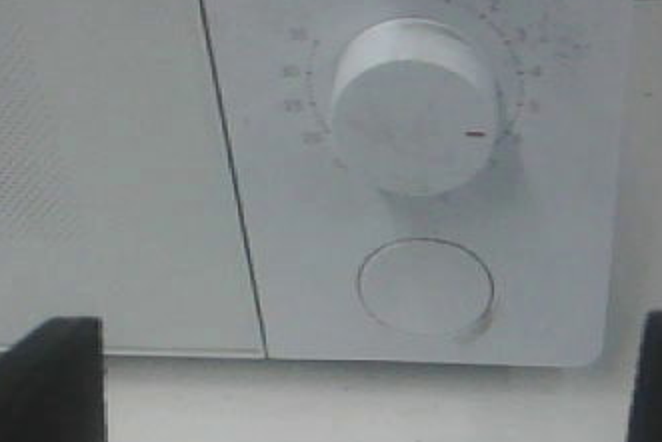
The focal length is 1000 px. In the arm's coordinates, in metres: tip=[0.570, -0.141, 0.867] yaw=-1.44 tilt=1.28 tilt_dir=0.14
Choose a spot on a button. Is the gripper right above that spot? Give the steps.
Button: at (425, 287)
Going straight down, the gripper lands: below the picture
Error right in the picture ≈ 0.015 m
Error up in the picture ≈ 0.109 m
Picture right, in the arm's axes = (cos(yaw), sin(yaw)) = (cos(-1.44), sin(-1.44)) = (0.130, -0.991)
Picture up, in the arm's axes = (-sin(yaw), cos(yaw)) = (0.991, 0.130)
Move = error right × picture right + error up × picture up = 0.015 × (0.130, -0.991) + 0.109 × (0.991, 0.130) = (0.110, -0.001) m
Target = tip + move = (0.570, -0.141) + (0.110, -0.001) = (0.680, -0.142) m
Distance to move = √(0.110² + (-0.001)²) = 0.110 m
Lined up (within 0.02 m)? 0.110 ≥ 0.02, so no
